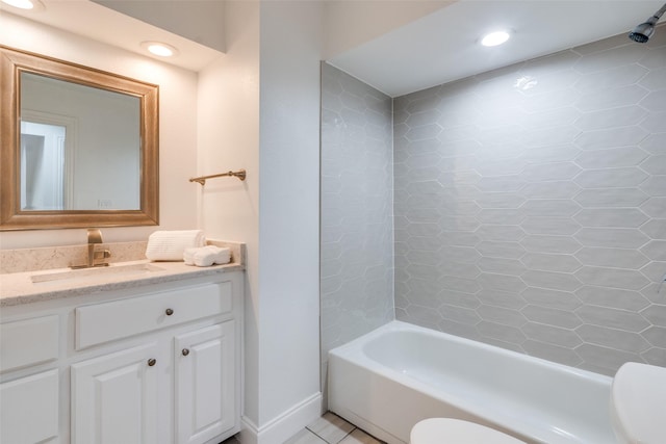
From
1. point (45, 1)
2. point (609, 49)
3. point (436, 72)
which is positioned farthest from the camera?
point (436, 72)

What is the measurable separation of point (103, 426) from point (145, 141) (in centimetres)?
140

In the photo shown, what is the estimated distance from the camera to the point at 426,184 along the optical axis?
224 cm

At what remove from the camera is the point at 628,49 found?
5.05 feet

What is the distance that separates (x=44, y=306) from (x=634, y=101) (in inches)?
105

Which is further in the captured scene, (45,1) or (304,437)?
(304,437)

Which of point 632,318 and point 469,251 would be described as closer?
point 632,318

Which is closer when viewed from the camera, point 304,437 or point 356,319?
point 304,437

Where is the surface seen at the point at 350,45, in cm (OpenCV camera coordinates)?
(10, -98, 173)

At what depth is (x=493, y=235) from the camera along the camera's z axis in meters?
1.96

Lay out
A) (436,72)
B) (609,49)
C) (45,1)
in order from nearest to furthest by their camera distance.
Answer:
(45,1) → (609,49) → (436,72)

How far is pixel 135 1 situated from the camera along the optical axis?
1.44m

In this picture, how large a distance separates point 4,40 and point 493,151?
8.41 feet

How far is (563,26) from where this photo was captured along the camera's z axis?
1.49m

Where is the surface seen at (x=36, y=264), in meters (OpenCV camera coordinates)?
(-1.39, 0.20, 1.46)

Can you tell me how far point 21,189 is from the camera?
1427mm

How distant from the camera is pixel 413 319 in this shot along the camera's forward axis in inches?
92.0

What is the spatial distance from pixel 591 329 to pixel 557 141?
3.36ft

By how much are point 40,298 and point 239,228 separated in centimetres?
82

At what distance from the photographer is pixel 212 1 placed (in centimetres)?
169

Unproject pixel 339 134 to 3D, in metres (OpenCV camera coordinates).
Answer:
(0.04, -0.55, 1.97)

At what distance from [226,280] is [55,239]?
848mm

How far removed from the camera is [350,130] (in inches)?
80.5
